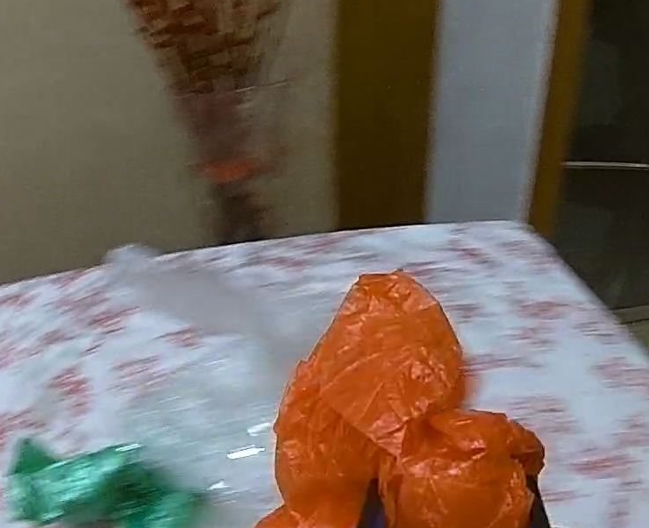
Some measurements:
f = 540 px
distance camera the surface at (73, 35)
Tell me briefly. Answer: Maybe 72 cm.
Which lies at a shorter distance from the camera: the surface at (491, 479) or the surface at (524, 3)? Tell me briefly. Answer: I'd say the surface at (491, 479).
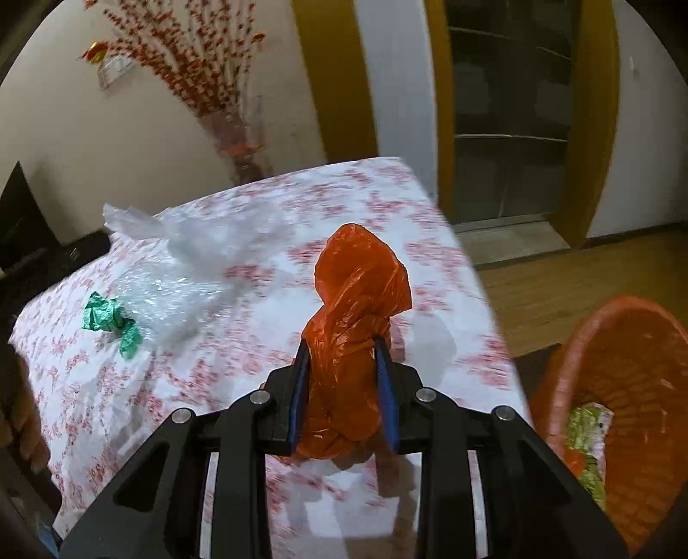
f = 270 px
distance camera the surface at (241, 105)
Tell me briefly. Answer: Maybe 37 cm.
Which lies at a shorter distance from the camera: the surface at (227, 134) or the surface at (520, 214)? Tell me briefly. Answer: I'd say the surface at (227, 134).
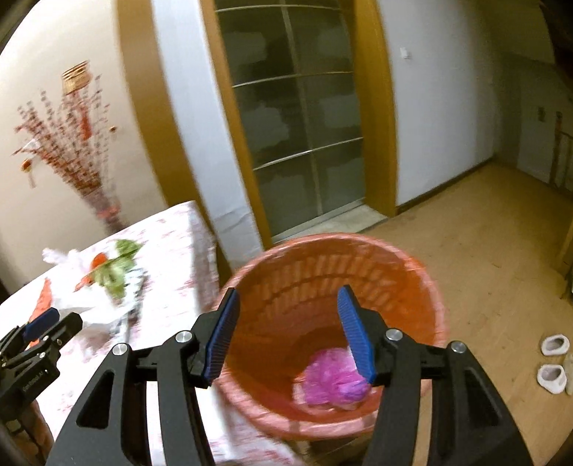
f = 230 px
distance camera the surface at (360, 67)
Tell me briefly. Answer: Maybe 117 cm.
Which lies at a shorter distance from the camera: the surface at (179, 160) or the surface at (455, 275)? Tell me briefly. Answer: I'd say the surface at (179, 160).
